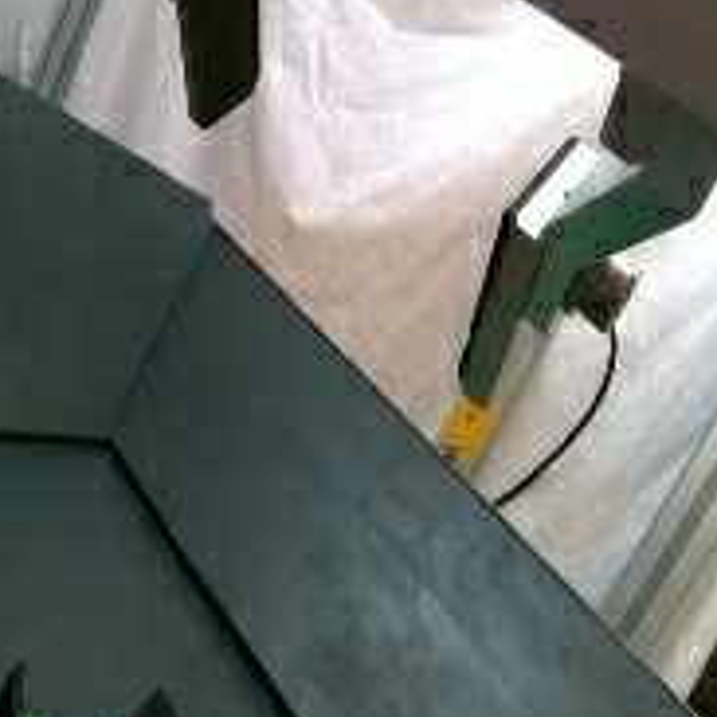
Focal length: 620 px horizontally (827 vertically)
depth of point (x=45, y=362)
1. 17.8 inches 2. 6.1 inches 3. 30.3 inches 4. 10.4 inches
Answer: 1.
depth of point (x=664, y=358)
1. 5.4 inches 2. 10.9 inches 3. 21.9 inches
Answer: 3.
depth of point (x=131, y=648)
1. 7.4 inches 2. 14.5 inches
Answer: 2.
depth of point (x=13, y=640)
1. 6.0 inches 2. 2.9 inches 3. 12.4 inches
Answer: 3.
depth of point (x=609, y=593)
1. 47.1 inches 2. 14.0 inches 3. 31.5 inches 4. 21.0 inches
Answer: 4.
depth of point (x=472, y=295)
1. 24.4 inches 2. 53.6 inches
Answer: 1.
